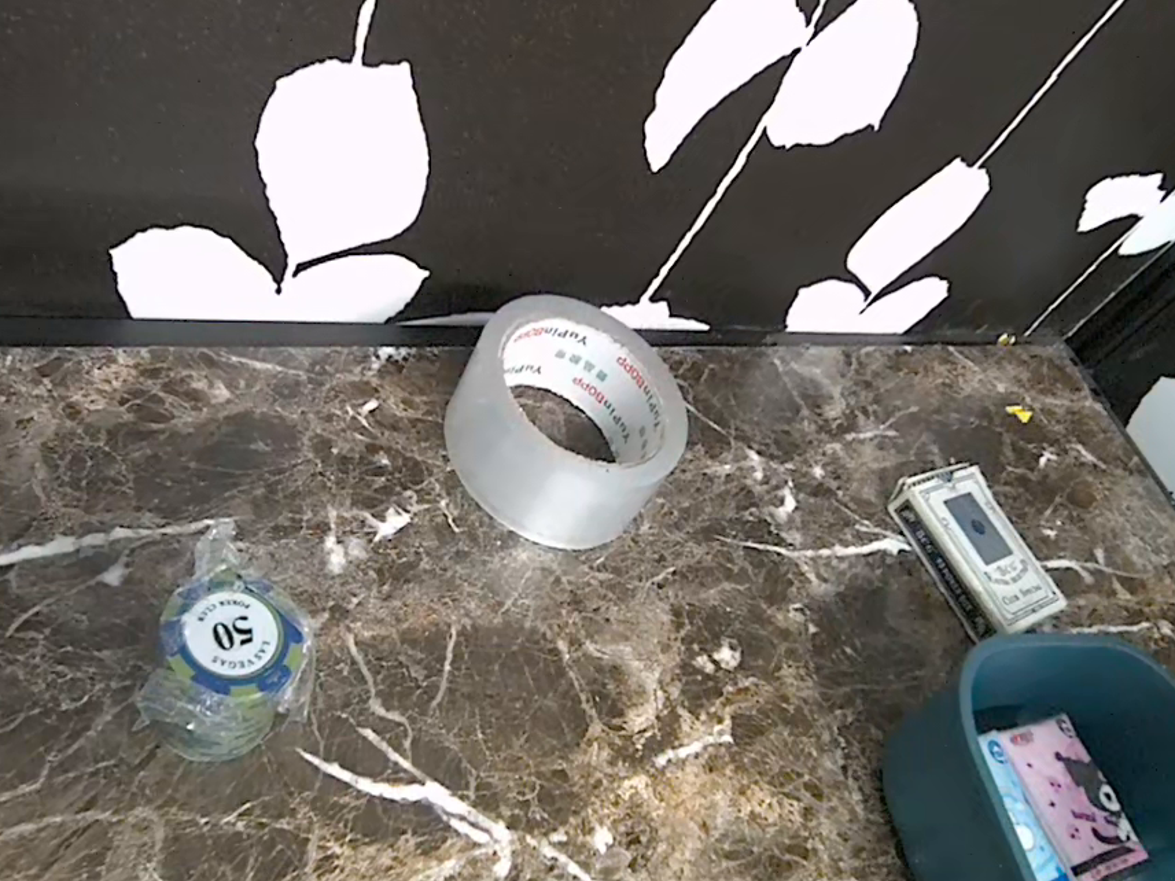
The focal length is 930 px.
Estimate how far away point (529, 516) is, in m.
0.392
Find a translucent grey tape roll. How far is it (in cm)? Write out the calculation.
Location: (552, 343)
Edges: (487, 509), (633, 332)
Size in pixels = √((633 − 487)² + (509 − 332)²) = 229 px
Physical size ≈ 10.5 cm
Distance = focal length × physical size ÷ size in pixels = 930 × 10.5 ÷ 229 = 42.6 cm
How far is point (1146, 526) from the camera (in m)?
0.639
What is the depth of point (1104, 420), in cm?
69.6
